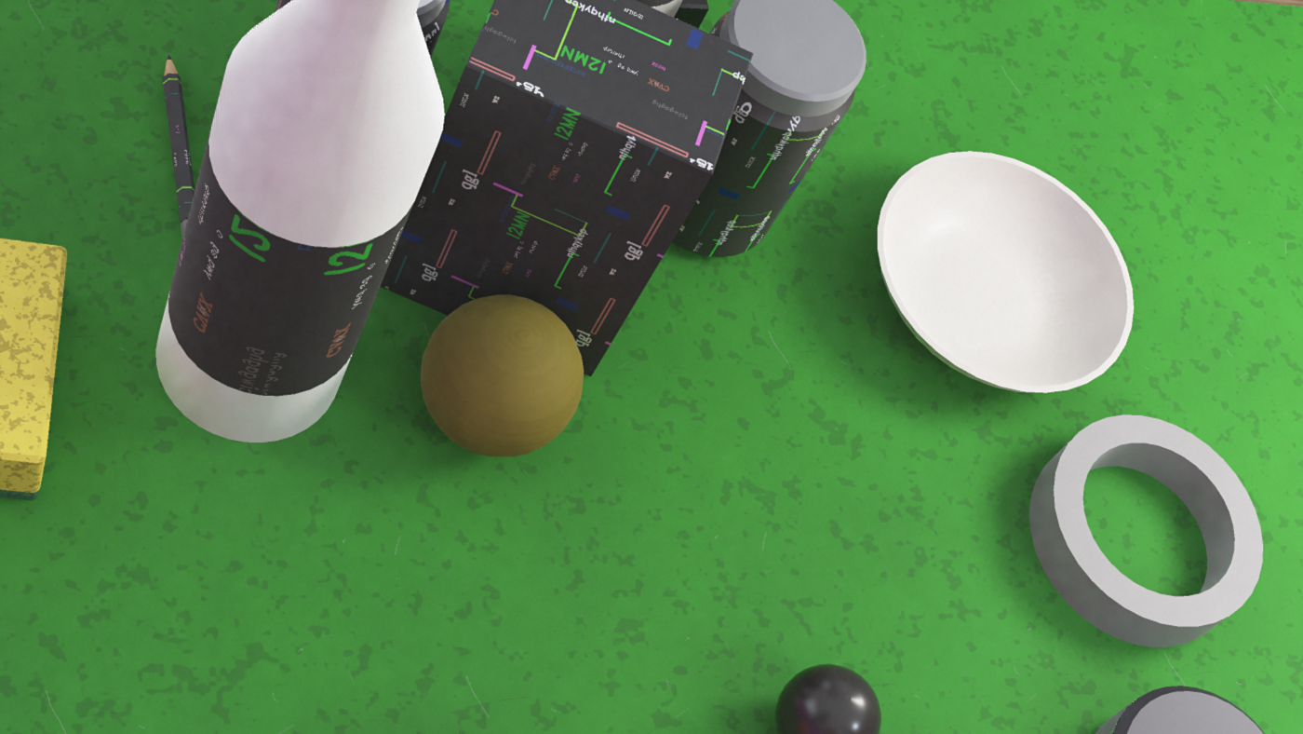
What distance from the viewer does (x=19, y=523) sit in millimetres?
837

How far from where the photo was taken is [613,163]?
83.1cm

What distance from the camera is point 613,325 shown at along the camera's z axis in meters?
0.915

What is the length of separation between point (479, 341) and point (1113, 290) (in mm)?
335

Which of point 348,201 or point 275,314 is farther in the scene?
point 275,314

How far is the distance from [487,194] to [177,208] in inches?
5.85

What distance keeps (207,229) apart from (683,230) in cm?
26.4

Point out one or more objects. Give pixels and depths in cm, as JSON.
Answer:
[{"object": "pencil", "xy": [179, 142], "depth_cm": 93.5}, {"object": "ball", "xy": [502, 375], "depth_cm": 86.4}]

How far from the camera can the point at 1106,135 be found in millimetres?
1122

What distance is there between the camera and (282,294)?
789mm

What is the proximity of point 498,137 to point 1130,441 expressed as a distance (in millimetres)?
342

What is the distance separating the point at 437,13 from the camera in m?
0.879

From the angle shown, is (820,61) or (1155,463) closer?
(820,61)

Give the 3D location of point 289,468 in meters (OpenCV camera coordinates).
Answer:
(-0.146, 0.041, 0.885)

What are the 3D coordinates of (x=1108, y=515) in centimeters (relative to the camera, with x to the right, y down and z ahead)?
(20.9, 6.8, 100.3)

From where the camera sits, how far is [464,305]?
0.889 meters

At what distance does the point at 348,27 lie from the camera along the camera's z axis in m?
0.695
